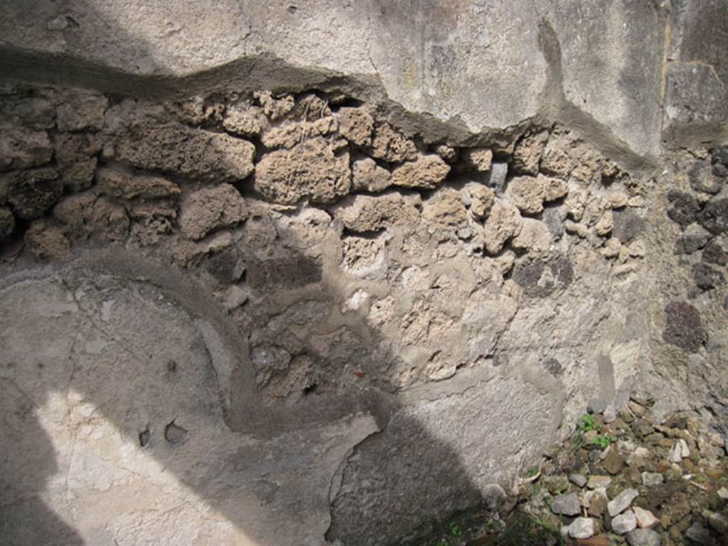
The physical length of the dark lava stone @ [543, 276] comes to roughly 14 cm.
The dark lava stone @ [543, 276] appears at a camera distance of 225 cm.
